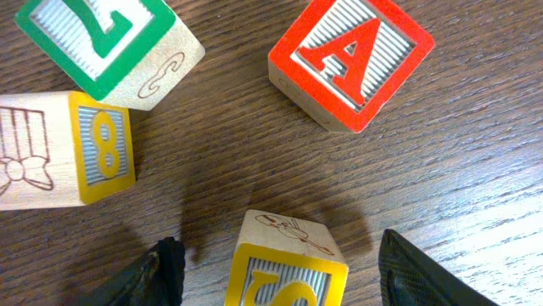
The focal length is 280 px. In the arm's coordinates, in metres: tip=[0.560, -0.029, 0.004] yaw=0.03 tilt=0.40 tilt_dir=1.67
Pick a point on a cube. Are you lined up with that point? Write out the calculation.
Cube: at (66, 160)
Where the gripper would land: (269, 251)
Gap right in the picture ≈ -0.051 m
Gap up in the picture ≈ 0.033 m
Picture right, in the arm's axes = (cos(yaw), sin(yaw)) = (cos(0.03), sin(0.03)) = (1.000, 0.030)
Picture up, in the arm's axes = (-sin(yaw), cos(yaw)) = (-0.030, 1.000)
Move = gap right × picture right + gap up × picture up = -0.051 × (1.000, 0.030) + 0.033 × (-0.030, 1.000) = (-0.052, 0.031) m
Goal = tip + move = (0.560, -0.029) + (-0.052, 0.031) = (0.508, 0.002) m
Distance to move = √((-0.052)² + 0.031²) = 0.061 m
Lined up (within 0.02 m)? 0.061 ≥ 0.02, so no
